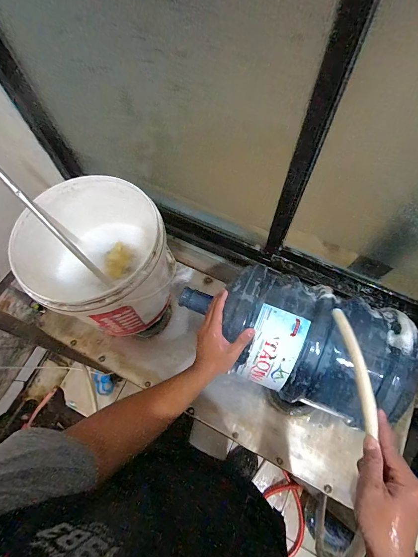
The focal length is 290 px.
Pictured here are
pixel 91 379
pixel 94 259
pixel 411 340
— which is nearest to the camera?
pixel 411 340

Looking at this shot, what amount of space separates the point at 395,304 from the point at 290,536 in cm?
103.1

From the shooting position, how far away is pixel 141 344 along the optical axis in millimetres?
800

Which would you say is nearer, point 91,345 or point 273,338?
point 273,338

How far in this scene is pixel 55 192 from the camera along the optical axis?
647mm

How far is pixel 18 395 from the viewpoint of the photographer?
134.0 centimetres

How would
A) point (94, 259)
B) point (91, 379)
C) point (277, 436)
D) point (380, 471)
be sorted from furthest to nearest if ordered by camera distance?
point (91, 379)
point (94, 259)
point (277, 436)
point (380, 471)

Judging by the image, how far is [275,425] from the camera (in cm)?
70.5

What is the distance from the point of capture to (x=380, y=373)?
0.52 meters

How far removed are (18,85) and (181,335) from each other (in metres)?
0.75

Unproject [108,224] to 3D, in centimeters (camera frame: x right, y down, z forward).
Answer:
(-25.3, -13.5, 73.6)

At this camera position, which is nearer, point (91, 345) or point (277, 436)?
point (277, 436)

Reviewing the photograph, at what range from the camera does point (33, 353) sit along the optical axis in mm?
1340

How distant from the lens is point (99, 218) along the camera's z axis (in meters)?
0.72

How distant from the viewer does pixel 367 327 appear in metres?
0.56

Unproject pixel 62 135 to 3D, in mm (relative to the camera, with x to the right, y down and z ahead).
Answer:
(-408, -396, 821)

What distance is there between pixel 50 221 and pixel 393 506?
78.2cm

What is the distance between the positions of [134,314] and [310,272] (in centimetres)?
48.9

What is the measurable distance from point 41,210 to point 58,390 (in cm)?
110.8

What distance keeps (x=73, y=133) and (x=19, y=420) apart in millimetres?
1297

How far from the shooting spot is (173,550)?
0.61 m

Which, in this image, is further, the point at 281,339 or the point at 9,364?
the point at 9,364

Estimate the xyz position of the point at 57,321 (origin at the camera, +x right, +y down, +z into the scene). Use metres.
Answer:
(-0.420, 0.122, 0.808)
